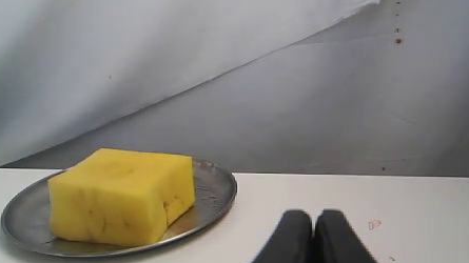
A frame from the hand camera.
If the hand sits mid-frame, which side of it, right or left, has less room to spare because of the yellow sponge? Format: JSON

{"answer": "left"}

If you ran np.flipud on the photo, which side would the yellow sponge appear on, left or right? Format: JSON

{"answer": "left"}

